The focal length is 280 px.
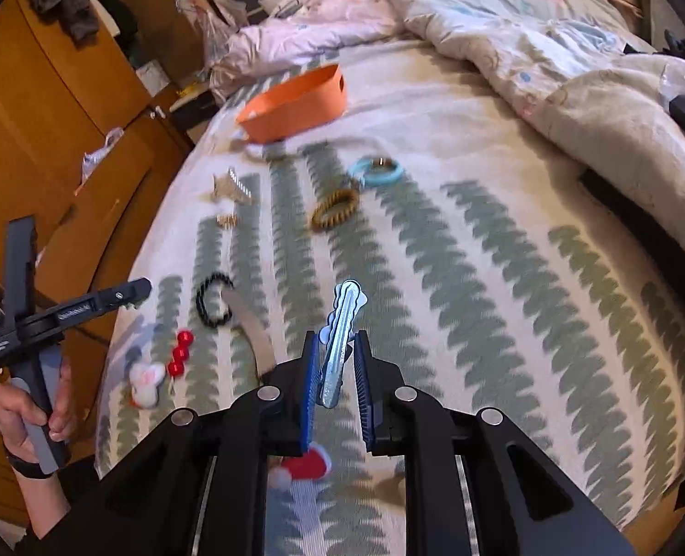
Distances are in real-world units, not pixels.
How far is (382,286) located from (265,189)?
0.260 metres

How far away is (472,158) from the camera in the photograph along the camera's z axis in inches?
11.33

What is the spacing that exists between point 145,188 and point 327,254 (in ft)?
3.862

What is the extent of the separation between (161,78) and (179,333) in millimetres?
1928

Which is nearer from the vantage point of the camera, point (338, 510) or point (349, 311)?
point (349, 311)

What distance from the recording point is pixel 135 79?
945mm

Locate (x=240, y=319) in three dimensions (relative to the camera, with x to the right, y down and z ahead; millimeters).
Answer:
(-104, 43, 278)

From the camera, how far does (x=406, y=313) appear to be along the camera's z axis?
0.695ft

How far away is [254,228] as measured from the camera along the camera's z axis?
1.134ft

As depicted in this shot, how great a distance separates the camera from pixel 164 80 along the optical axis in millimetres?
1246

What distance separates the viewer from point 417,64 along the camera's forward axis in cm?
49.4

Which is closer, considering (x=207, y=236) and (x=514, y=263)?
(x=514, y=263)

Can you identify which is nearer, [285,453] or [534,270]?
[285,453]

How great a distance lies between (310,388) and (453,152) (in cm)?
32.4

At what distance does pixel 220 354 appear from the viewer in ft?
0.856

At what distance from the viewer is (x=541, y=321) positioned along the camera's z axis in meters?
0.173

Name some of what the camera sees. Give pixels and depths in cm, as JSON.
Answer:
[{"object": "light blue hair clip", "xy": [342, 337], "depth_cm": 11.9}]

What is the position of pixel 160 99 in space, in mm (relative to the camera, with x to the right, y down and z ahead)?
(-1100, -1080, 1209)
